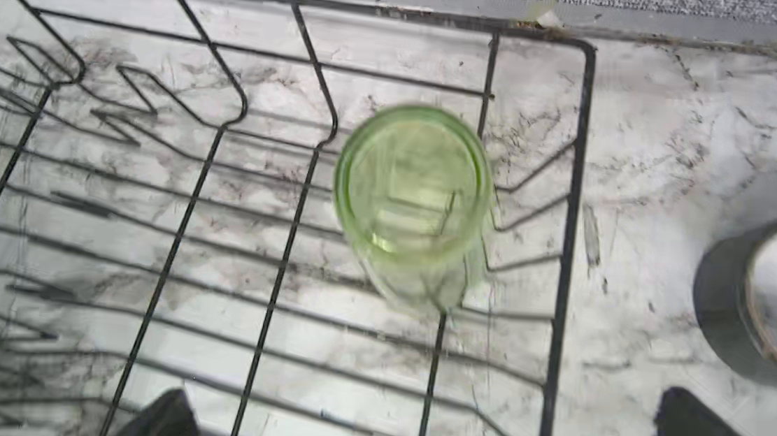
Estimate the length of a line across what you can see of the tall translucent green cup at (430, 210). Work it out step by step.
Physical size ~ 5.8 cm
Edges: (333, 206), (492, 213)
Size in pixels = sqrt((492 - 333)**2 + (213 - 206)**2) = 159 px
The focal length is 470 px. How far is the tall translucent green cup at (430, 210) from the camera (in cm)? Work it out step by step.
Depth = focal length * physical size / size in pixels = 470 * 5.8 / 159 = 17.1 cm
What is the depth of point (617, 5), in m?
0.392
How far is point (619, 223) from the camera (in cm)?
32.3
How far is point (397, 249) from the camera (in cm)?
16.7
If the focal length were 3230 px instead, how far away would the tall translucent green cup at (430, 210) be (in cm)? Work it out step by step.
Depth = focal length * physical size / size in pixels = 3230 * 5.8 / 159 = 117.8 cm
